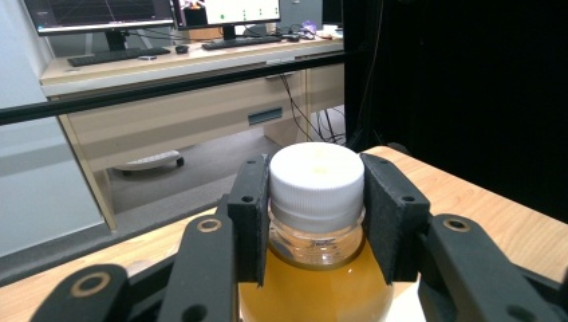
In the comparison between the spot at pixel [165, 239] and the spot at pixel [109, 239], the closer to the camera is the spot at pixel [165, 239].
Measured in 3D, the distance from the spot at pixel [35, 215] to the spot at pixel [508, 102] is two hundred centimetres.
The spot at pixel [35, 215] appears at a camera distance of one hundred twenty-two centimetres.
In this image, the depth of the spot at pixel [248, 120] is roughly one hundred sixty centimetres.
